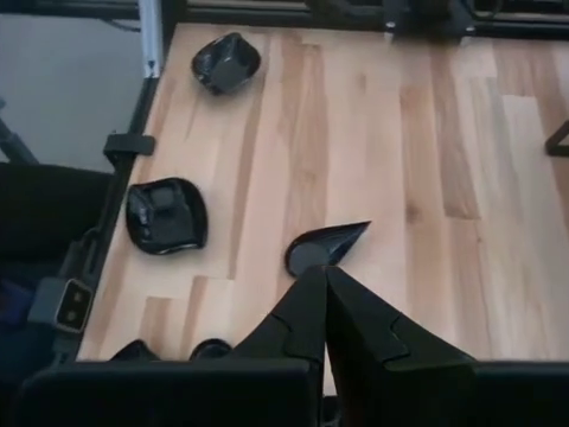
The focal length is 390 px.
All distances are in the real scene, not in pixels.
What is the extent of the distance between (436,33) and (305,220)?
33.9 cm

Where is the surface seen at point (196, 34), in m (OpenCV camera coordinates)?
(-0.128, -0.260, 0.563)

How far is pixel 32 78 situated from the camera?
1.771 feet

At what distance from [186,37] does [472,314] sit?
1.696 feet

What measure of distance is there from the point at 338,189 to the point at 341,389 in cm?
37.0

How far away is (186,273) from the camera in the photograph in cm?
40.7

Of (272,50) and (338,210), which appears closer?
(338,210)

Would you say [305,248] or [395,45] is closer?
[305,248]

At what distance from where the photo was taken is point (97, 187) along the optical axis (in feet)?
1.50

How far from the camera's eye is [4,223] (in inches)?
17.95

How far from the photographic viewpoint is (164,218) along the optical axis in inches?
16.00

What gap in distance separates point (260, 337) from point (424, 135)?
46.0 cm

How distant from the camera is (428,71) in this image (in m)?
0.52

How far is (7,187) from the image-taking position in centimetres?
47.6

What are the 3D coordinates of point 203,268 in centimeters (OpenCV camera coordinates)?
(-8.5, 5.8, 40.9)

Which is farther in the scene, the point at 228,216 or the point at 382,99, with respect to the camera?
the point at 382,99

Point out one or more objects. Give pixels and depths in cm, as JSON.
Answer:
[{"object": "teardrop dish", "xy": [325, 247], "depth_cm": 40.0}]

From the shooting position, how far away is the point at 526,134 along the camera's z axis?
0.47 metres
